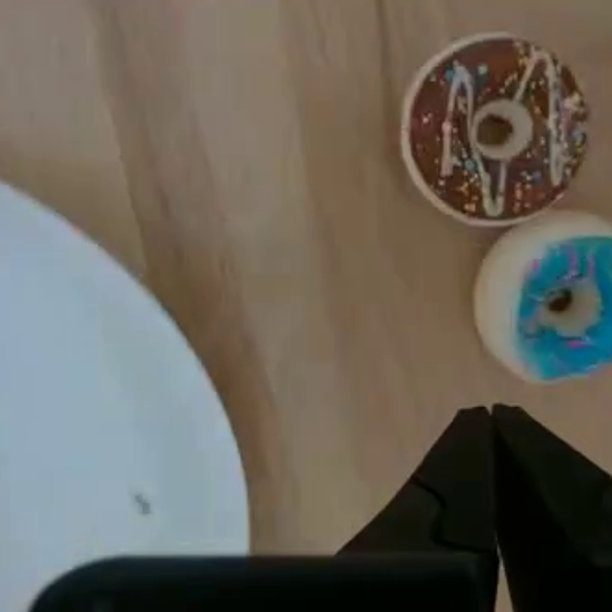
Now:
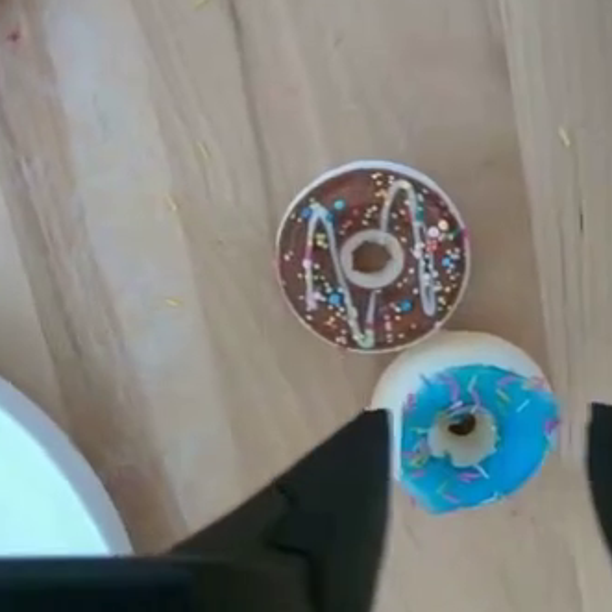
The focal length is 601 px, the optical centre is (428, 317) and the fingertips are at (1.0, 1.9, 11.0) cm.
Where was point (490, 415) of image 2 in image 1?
[595, 287]
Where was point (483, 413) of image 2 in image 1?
[586, 286]
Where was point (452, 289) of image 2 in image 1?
[577, 161]
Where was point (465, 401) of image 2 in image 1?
[579, 272]
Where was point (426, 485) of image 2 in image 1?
[539, 352]
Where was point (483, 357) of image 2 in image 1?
[595, 230]
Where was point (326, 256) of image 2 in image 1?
[463, 121]
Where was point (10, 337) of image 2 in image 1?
[94, 202]
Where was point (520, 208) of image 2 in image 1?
out of view
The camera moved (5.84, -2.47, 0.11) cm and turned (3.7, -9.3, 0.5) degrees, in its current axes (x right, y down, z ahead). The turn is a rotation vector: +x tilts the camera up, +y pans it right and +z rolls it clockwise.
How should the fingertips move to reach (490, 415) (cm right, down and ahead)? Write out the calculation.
Match in image 1: (595, 287)
Lens distortion: small
Without the rotation = (595, 287) rotated by (-3.7, 9.3, -0.5) degrees = (706, 323)
Parallax in x = 706 - 490 = 216 px
Pixels from centre = 706 - 428 = 278 px
Depth = (focal length * move right - pixels from centre * move ahead) / parallax = (601 * 5.84 - 278 * 0.11) / 216 = (3509.84 - 30.58) / 216 = 3479.26 / 216 = 16.1 cm
Right of the camera = (x - centre x) * depth / focal length = (490 - 428) * 16.1 / 601 = 1.7 cm
Down from the camera = (y - centre y) * depth / focal length = (415 - 317) * 16.1 / 601 = 2.6 cm
Offset = (right, down, depth) - fingertips = (1.7, 2.6, 16.1) - (1.0, 1.9, 11.0) = (0.7, 0.7, 5.1) cm
Between the fingers? no
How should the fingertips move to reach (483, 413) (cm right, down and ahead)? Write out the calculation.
Match in image 1: (586, 286)
Lens distortion: small
Without the rotation = (586, 286) rotated by (-3.7, 9.3, -0.5) degrees = (696, 322)
Parallax in x = 696 - 483 = 213 px
Pixels from centre = 696 - 428 = 268 px
Depth = (focal length * move right - pixels from centre * move ahead) / parallax = (601 * 5.84 - 268 * 0.11) / 213 = (3509.84 - 29.48) / 213 = 3480.36 / 213 = 16.3 cm
Right of the camera = (x - centre x) * depth / focal length = (483 - 428) * 16.3 / 601 = 1.5 cm
Down from the camera = (y - centre y) * depth / focal length = (413 - 317) * 16.3 / 601 = 2.6 cm
Offset = (right, down, depth) - fingertips = (1.5, 2.6, 16.3) - (1.0, 1.9, 11.0) = (0.5, 0.7, 5.3) cm
Between the fingers? no
